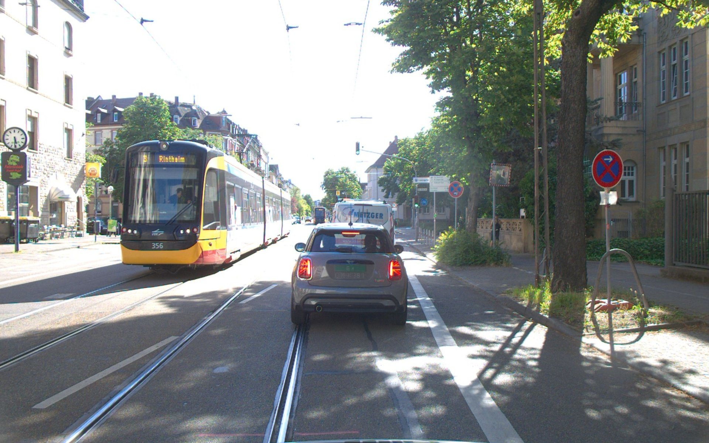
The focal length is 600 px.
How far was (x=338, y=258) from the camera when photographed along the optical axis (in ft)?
27.2

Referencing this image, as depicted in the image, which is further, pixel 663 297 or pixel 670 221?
pixel 670 221

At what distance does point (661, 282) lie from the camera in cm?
1336

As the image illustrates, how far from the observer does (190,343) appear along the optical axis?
728cm

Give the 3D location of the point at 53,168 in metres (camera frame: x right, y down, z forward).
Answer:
(-19.67, -3.05, 38.21)

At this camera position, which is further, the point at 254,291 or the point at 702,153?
the point at 702,153

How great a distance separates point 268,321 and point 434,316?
265 cm

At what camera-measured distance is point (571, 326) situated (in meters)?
8.97

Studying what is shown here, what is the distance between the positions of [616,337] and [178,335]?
5992 mm

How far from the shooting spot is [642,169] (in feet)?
89.4

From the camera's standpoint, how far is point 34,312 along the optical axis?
9766mm

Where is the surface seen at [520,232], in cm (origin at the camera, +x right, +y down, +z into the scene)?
(706, 61, 2637)

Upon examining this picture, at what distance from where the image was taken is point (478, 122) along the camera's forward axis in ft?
65.8

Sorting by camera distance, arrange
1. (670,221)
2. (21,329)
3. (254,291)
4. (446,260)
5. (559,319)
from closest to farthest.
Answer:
1. (21,329)
2. (559,319)
3. (254,291)
4. (670,221)
5. (446,260)

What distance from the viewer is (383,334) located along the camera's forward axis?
7.99 meters

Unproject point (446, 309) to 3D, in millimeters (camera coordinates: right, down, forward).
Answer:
(1529, 1543, 10565)

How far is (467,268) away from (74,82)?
33861 mm

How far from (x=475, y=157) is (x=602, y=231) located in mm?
10182

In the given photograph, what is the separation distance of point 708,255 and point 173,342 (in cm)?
1236

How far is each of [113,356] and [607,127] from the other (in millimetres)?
25465

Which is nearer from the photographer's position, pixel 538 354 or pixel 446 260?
pixel 538 354

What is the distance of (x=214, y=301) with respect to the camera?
10.9 m

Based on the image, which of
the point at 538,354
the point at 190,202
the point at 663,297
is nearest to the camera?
the point at 538,354
